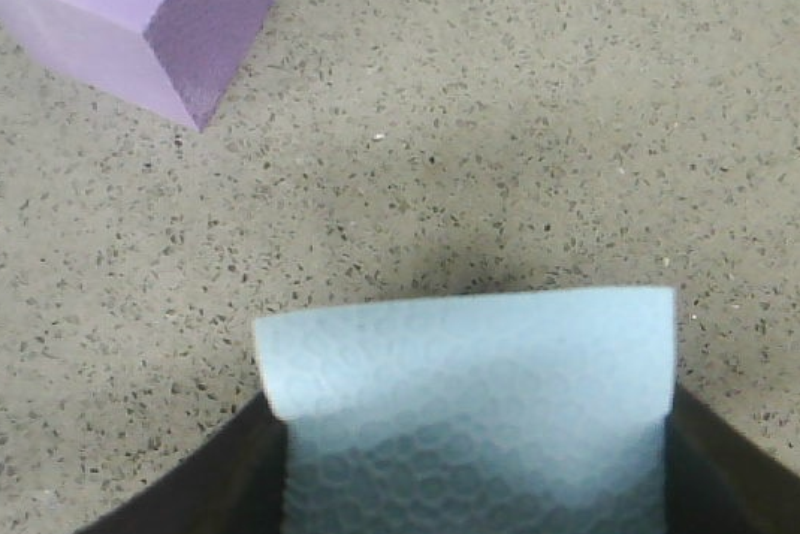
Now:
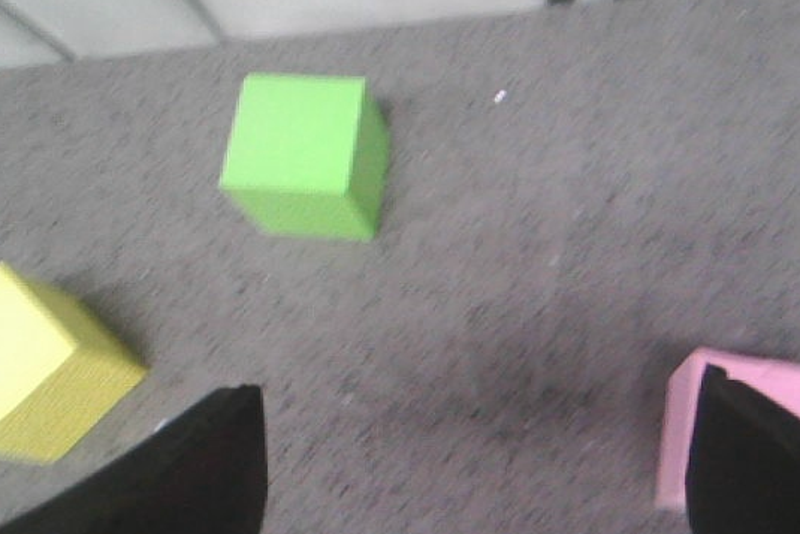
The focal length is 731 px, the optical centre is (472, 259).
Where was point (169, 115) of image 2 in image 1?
out of view
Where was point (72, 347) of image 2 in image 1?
out of view
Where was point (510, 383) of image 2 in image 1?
out of view
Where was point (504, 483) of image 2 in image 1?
out of view
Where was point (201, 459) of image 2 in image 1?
on the gripper
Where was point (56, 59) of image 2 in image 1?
out of view
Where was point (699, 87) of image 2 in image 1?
out of view
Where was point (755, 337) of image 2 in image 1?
out of view
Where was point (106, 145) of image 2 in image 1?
out of view
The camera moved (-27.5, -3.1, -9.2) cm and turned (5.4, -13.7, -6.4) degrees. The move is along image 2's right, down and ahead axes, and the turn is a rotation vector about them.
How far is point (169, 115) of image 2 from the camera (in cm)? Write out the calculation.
Same point in image 1: out of view, so can't triangulate
Depth ≈ 42.8 cm
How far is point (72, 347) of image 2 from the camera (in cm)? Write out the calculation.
Same point in image 1: out of view, so can't triangulate
Depth ≈ 31.8 cm
